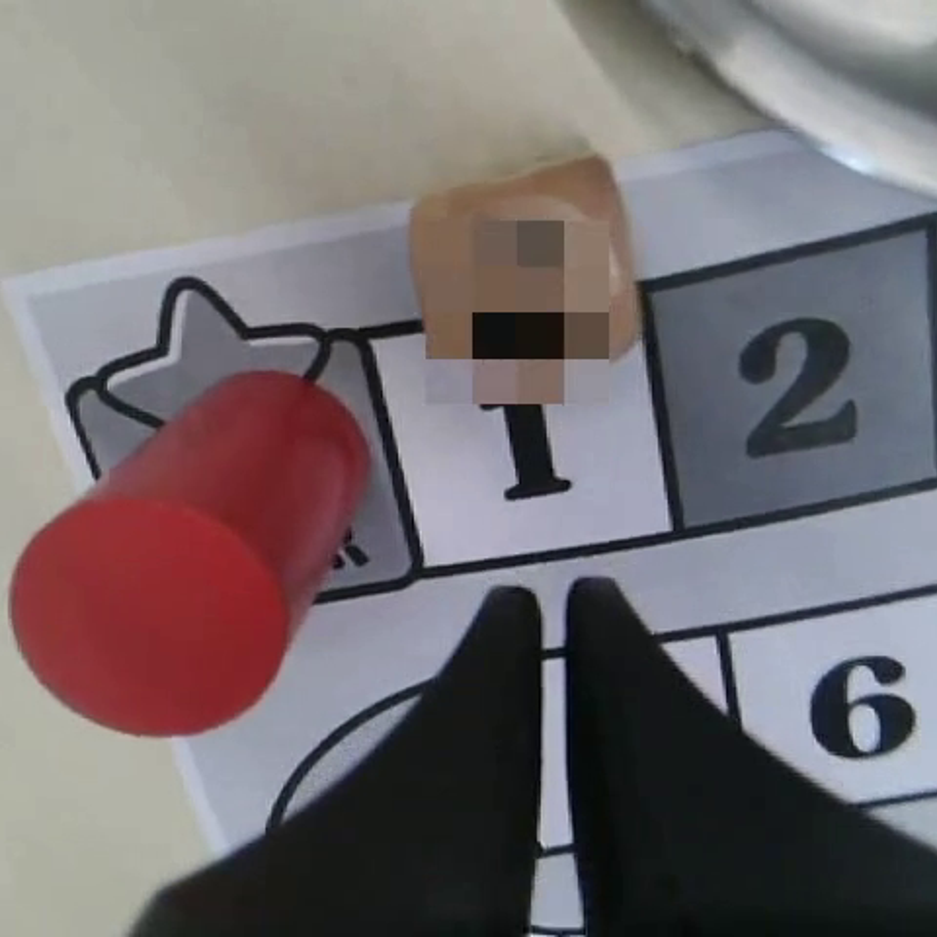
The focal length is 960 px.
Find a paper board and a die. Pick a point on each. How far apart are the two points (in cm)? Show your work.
Paper board: pixel (809, 557), depth ≈ 17.3 cm
Die: pixel (520, 284), depth ≈ 12.7 cm
Gap in the image plane ≈ 6.7 cm
Depth gap = 17.3 − 12.7 = 4.6 cm
Total distance = √(gap in the image plane² + depth gap²) = √(6.7² + 4.6²) = 8.1 cm
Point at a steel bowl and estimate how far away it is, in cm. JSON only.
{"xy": [906, 118], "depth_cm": 10.7}
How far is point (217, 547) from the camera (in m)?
0.115
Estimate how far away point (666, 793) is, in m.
0.070
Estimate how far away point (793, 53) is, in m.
0.105
